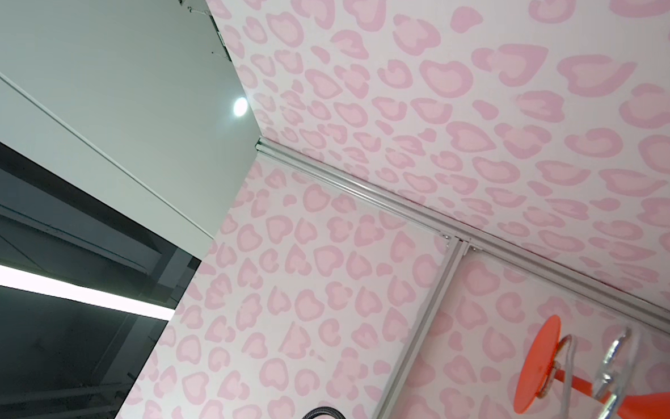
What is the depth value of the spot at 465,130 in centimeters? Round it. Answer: approx. 64 cm
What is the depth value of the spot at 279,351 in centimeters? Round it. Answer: approx. 88 cm
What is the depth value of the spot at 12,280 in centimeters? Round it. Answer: approx. 155 cm
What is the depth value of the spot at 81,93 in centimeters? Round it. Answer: approx. 160 cm
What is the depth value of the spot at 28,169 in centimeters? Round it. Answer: approx. 192 cm
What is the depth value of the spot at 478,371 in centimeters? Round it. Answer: approx. 83 cm
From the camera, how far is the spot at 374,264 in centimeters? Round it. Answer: approx. 92 cm
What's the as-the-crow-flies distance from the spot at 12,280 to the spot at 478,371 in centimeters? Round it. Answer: approx. 196 cm
